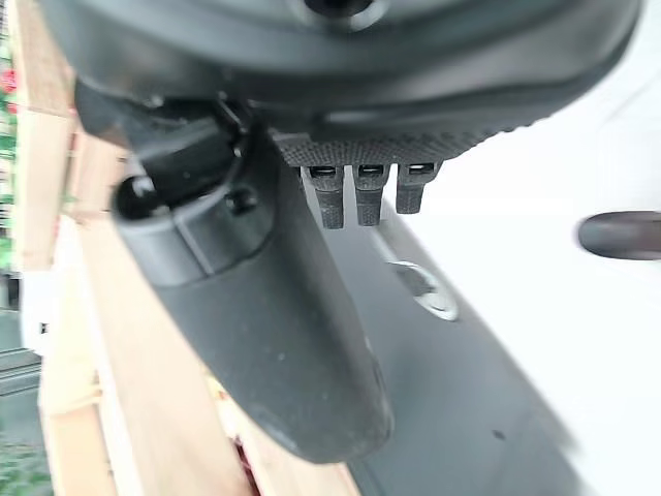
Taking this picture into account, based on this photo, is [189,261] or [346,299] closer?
[189,261]

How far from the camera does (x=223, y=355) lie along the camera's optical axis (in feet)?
0.228

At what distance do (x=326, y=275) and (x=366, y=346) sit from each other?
0.035 metres

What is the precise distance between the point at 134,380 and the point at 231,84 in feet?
0.909

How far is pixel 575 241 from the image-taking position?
0.478 meters

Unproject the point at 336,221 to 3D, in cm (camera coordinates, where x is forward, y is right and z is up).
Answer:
(16.2, 0.4, 1.9)

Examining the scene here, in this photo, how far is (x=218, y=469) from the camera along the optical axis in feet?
0.781

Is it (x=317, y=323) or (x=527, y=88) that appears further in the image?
(x=317, y=323)

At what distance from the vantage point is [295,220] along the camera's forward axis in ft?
0.214

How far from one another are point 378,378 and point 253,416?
4.2 centimetres

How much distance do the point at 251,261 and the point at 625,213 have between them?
1.928 feet

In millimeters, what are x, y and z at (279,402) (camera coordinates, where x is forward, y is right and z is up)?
(83, -13, -38)

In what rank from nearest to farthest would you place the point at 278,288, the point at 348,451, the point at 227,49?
the point at 227,49, the point at 278,288, the point at 348,451

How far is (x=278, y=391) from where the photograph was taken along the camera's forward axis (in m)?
0.080

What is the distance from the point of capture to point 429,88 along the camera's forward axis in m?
0.046

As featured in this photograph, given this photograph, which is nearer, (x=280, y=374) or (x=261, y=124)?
(x=261, y=124)

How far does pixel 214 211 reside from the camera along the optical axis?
0.173ft

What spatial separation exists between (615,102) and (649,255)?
22.3cm

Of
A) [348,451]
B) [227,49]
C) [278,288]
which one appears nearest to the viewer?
[227,49]

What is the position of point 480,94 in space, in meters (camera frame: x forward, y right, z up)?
(0.048, 0.024, 0.026)

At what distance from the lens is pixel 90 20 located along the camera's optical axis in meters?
0.039

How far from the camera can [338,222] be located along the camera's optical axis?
163 millimetres
